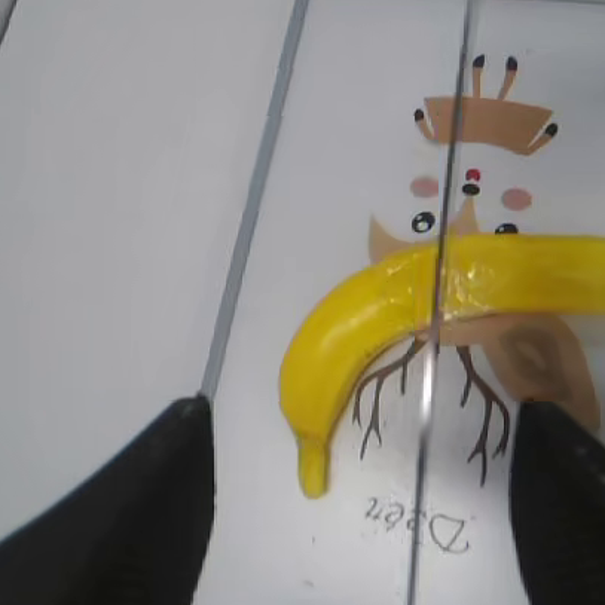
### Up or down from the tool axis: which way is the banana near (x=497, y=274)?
down

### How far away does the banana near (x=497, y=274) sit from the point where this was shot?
29.8 cm

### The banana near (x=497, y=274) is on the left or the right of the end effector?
right

